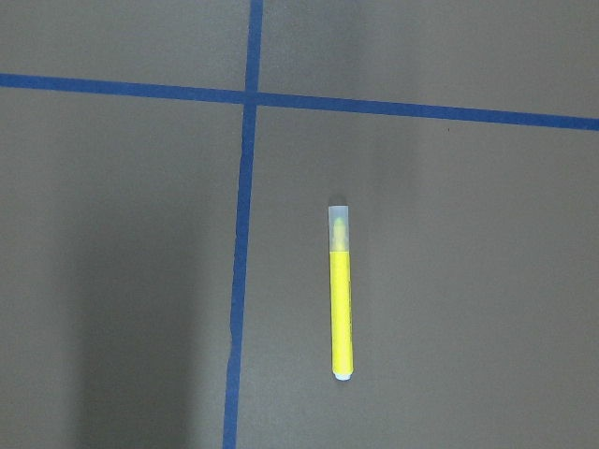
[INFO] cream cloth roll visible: NO.
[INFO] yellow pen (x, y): <342, 293>
